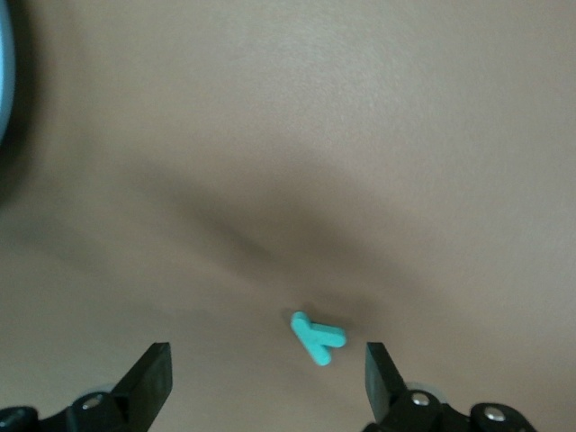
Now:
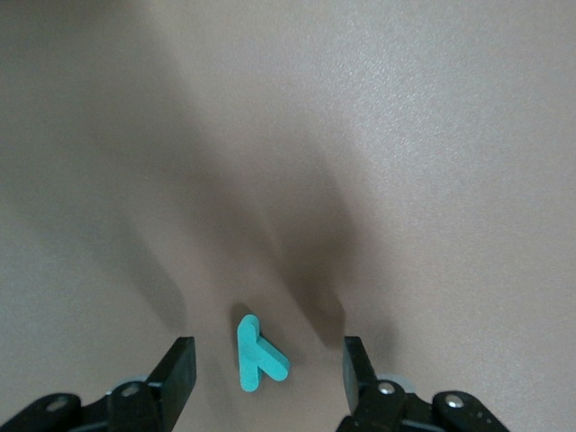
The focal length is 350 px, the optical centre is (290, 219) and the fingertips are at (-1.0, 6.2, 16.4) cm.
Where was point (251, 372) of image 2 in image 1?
[317, 350]
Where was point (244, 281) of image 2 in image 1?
[282, 287]
